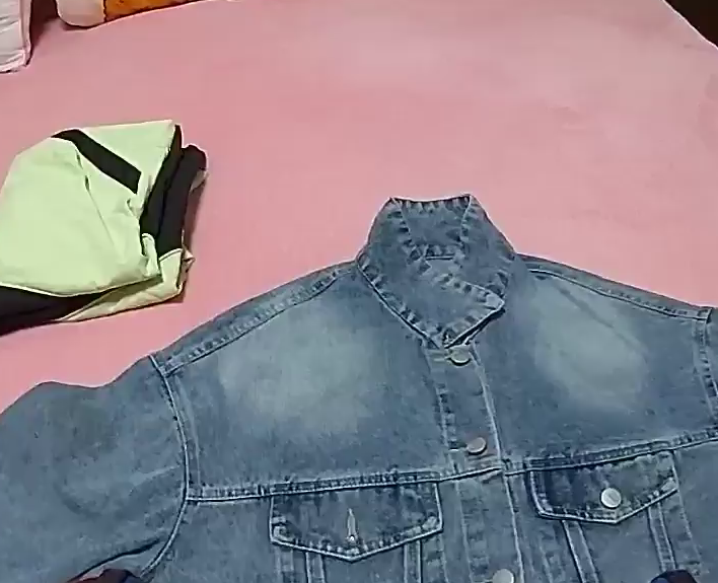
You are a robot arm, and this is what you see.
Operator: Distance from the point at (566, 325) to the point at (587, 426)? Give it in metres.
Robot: 0.112
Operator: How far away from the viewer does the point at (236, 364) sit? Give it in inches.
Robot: 22.6
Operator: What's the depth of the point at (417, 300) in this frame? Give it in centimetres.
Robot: 61.3
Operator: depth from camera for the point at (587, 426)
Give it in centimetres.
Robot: 50.5
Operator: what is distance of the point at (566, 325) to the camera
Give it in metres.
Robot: 0.581
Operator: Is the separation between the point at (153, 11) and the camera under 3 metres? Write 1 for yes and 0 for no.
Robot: 1
